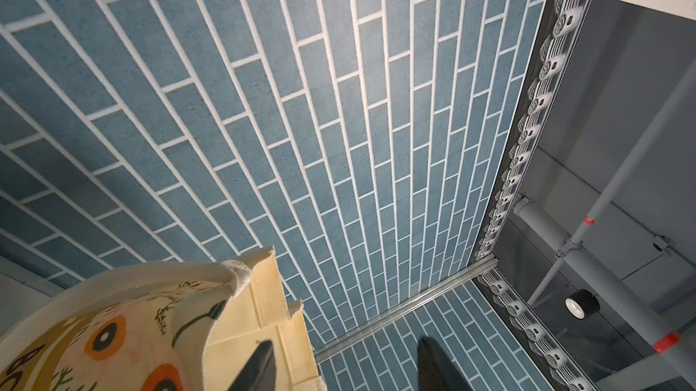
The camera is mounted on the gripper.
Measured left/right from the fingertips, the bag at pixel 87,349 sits 17 centimeters left.
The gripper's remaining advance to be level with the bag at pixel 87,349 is 6 centimeters.
